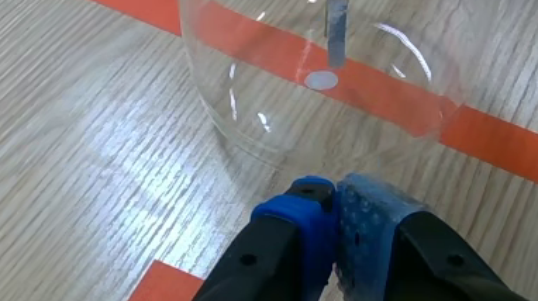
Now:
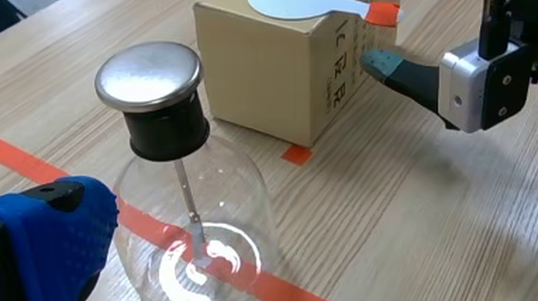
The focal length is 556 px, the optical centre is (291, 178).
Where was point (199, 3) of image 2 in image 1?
out of view
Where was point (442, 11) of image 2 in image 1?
out of view
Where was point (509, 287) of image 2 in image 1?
out of view
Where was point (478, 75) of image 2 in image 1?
out of view
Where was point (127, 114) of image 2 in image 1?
out of view
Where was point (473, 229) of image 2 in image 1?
out of view
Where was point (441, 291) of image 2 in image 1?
out of view
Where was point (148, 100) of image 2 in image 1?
out of view
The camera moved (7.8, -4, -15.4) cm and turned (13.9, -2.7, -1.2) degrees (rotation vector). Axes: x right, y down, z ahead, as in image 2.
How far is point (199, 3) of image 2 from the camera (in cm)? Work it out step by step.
Match in image 1: out of view, so can't triangulate
Estimated depth ≈ 39.8 cm
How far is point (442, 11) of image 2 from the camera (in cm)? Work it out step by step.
Match in image 1: out of view, so can't triangulate
Estimated depth ≈ 56.6 cm
